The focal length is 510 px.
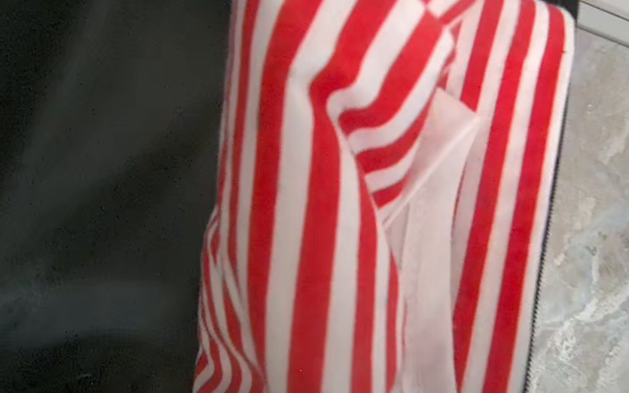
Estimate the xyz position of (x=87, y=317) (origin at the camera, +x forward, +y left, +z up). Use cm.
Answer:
(25.6, 11.2, -5.3)

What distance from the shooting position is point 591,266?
15.12 inches

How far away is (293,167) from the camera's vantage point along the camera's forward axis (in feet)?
0.27

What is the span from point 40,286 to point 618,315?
1.254 feet

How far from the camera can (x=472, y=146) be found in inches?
4.39

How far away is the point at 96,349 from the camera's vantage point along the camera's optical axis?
0.26 meters

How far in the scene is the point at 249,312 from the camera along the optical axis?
84 millimetres

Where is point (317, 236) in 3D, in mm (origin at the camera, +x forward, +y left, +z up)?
(81, 0, -5)

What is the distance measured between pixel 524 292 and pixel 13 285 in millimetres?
225

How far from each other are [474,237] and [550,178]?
23 mm

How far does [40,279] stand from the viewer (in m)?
0.24

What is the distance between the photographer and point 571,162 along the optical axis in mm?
386

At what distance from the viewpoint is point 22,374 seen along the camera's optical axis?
24.5 centimetres

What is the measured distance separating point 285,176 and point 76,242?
0.21 meters

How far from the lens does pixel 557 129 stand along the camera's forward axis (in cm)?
11.8

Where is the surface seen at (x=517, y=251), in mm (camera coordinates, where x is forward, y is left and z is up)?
(115, -44, -11)

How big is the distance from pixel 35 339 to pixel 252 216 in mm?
210
